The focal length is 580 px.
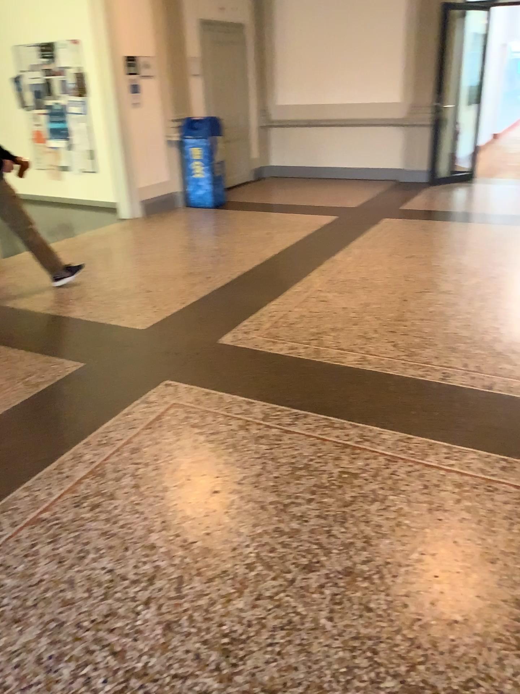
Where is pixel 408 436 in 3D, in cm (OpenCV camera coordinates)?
(66, 43, 254)

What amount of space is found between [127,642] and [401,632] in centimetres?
78

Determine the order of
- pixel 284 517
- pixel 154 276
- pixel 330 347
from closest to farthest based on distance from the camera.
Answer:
pixel 284 517 < pixel 330 347 < pixel 154 276

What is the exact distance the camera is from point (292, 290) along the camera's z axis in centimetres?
438

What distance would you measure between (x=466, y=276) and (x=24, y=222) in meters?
3.49

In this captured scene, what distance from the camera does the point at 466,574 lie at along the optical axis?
72.0 inches

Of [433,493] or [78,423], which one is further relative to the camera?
[78,423]

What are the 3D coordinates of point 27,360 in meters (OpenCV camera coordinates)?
(-1.39, 0.13, 3.45)

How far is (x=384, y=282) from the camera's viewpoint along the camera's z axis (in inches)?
177

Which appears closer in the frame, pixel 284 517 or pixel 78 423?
pixel 284 517

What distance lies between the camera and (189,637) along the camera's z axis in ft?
5.45

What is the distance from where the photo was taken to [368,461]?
239cm

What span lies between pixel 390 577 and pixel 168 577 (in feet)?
2.34

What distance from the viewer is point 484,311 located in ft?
12.6

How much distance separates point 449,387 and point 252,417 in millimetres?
1021

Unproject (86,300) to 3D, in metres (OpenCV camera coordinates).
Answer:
(-1.30, -0.29, 4.36)

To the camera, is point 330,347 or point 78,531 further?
point 330,347

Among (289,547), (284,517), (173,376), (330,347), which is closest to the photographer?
(289,547)

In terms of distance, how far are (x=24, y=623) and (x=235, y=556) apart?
672 millimetres

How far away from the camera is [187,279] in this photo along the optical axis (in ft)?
15.5

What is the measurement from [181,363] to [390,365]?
1.17m

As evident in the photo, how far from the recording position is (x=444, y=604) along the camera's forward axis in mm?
1728

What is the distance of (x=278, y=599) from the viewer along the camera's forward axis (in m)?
1.77
